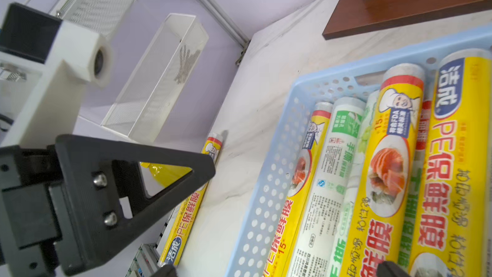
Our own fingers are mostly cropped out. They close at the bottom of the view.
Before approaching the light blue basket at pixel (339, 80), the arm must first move 0.084 m right and 0.046 m up.
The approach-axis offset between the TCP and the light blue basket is 0.229 m.
